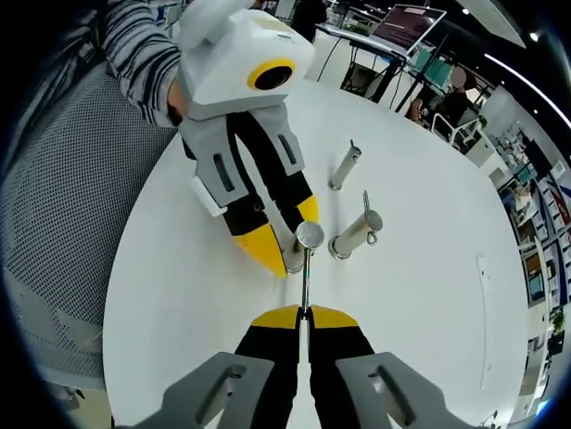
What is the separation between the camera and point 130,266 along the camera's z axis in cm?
14.1

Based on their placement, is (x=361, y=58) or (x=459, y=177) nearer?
(x=459, y=177)

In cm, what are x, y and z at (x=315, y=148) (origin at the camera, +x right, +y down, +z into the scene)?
(4.3, -9.7, 27.4)

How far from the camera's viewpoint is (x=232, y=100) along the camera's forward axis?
0.10m

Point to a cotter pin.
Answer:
(305, 279)

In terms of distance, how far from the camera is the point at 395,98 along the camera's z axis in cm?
148.9

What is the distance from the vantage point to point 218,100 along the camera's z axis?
0.302 feet

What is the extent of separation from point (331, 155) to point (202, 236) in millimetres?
205

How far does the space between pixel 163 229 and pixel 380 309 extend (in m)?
0.24

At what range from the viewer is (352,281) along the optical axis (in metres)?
0.18

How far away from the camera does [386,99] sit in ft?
5.09

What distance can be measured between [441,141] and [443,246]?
1.574 ft

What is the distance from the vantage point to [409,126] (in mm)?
433

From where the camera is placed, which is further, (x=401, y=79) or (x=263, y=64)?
(x=401, y=79)

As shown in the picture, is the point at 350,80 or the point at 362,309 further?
the point at 350,80

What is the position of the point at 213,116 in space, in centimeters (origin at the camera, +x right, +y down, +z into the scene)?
(-4.6, -6.2, 10.7)

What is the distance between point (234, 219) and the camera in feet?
0.39

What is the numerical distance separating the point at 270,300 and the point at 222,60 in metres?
0.17
